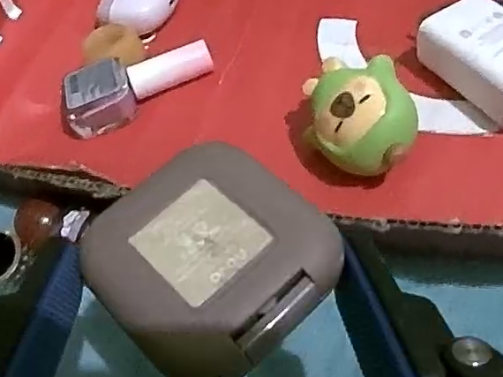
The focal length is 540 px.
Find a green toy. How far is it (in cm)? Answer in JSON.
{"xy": [364, 128], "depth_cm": 18.7}
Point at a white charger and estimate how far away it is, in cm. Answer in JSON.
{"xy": [476, 44], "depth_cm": 20.7}
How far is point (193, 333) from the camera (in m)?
0.098
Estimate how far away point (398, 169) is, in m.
0.205
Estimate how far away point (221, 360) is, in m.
0.097
